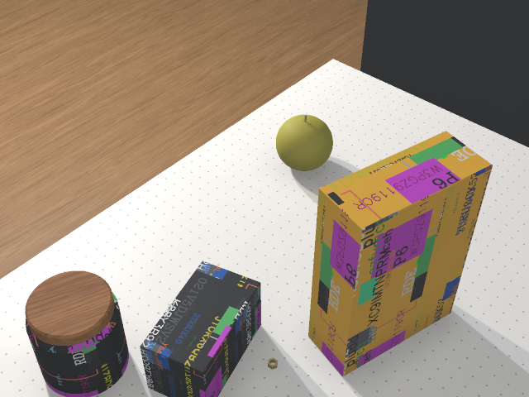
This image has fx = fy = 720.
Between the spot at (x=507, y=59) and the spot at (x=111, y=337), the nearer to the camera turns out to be the spot at (x=111, y=337).
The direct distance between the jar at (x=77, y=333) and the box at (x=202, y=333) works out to 11.7 centimetres.
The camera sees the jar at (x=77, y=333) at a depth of 65.6 centimetres.
